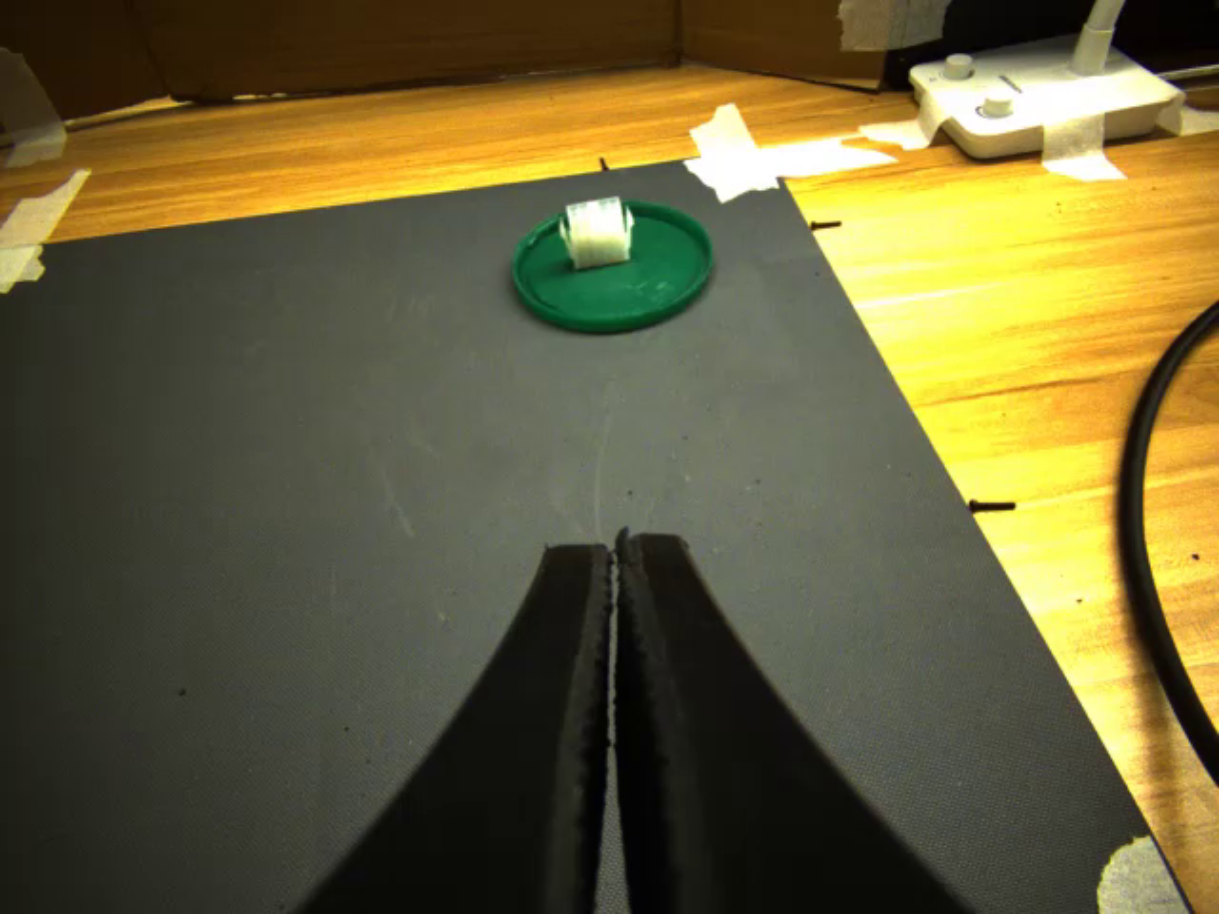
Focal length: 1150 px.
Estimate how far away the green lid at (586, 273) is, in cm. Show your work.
Real span ≈ 7.7 cm
Opposite edges: (517, 287), (711, 250)
Span in pixels = √((711 − 517)² + (287 − 250)²) = 197 px
Distance from the camera = focal length × real span / span in pixels = 1150 × 7.7 / 197 = 44.9 cm
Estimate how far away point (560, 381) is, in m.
0.40
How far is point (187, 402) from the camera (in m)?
0.40
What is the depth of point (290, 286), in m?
0.45
